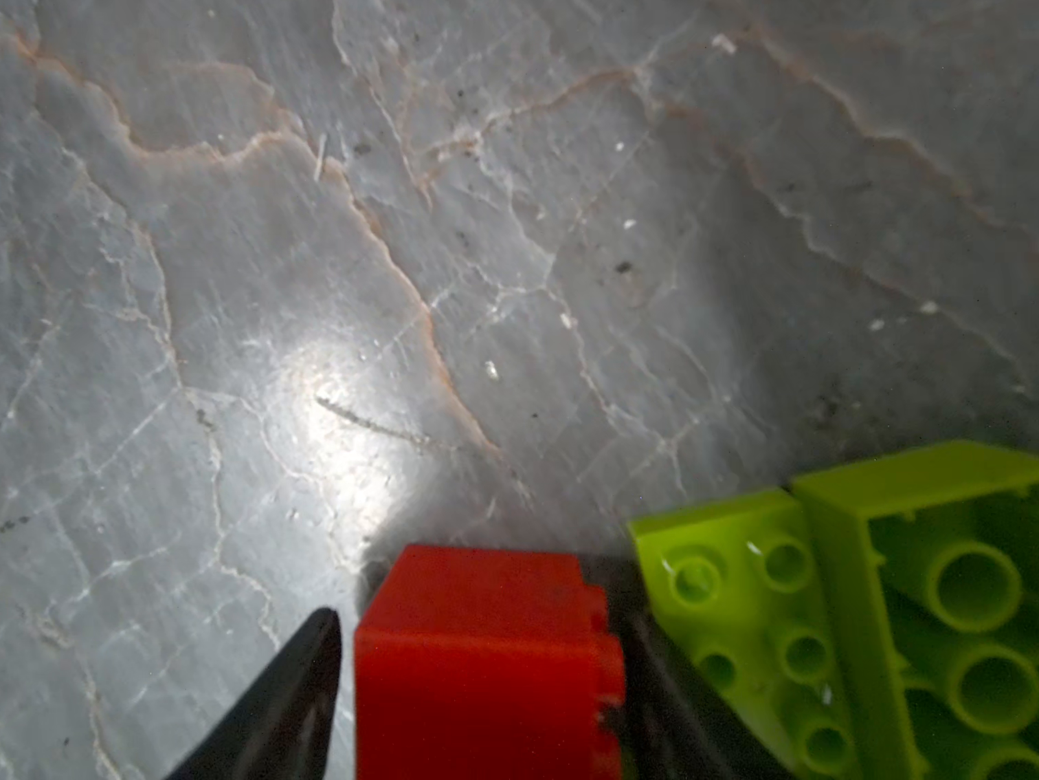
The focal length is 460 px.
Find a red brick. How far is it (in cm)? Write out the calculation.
Position in the image: (479, 662)
Edge pixels: (354, 662), (625, 662)
Size in pixels = 625 − 354 = 271 px
Real size ≈ 4.3 cm
Depth = focal length × real size / size in pixels = 460 × 4.3 / 271 = 7.3 cm
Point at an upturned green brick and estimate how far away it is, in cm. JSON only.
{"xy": [972, 619], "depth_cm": 7.4}
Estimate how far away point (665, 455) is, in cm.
9.7
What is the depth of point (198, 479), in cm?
10.9
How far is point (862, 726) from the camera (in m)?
0.082
